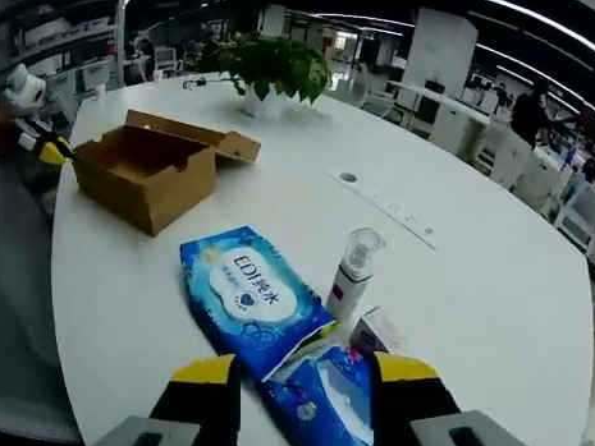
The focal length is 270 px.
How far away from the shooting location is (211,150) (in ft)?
1.38

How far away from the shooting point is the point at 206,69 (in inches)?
102.77

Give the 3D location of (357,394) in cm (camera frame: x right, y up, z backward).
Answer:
(4.7, -13.5, -17.9)

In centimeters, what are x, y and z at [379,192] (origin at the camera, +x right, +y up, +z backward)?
(17.2, 6.6, -55.0)

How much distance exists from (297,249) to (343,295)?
0.14m

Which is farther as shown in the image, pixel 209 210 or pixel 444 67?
pixel 444 67

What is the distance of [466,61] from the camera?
12.363 ft

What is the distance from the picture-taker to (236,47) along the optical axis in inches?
27.53

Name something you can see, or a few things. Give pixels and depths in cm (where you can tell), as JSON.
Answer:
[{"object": "darker blue packet", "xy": [328, 418], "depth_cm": 16.1}, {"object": "small carton", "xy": [378, 329], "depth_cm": 22.7}, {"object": "box", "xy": [154, 168]}, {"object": "power strip", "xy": [387, 210], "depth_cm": 50.0}, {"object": "small spray bottle", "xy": [353, 272], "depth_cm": 24.3}]

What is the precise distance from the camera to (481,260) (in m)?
0.42

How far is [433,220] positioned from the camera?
499mm

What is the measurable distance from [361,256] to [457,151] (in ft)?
10.23

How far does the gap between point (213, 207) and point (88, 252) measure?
0.23 m

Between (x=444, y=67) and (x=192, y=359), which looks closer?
(x=192, y=359)

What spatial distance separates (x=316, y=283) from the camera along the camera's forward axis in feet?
1.12

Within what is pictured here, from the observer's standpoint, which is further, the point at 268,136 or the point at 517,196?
the point at 517,196

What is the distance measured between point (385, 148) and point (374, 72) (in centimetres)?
556.2

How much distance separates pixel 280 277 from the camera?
29.5 cm
